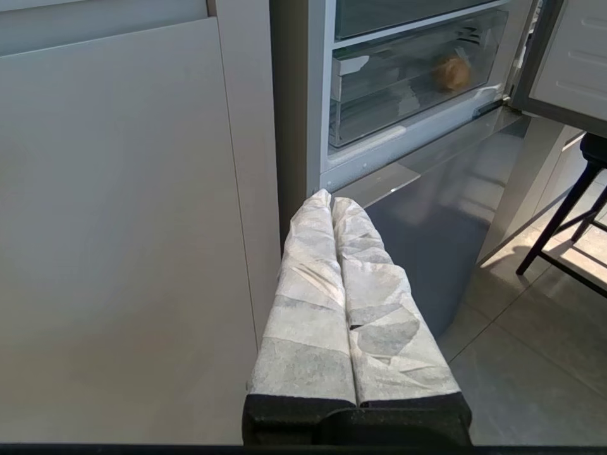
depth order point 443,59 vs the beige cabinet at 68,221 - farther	Point 443,59.
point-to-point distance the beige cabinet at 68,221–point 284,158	30.2 cm.
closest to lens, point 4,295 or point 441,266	Point 4,295.
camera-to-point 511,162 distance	98.3 cm.
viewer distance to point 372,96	66.0 cm.
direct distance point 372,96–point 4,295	55.8 cm.
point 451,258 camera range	102.4 cm.
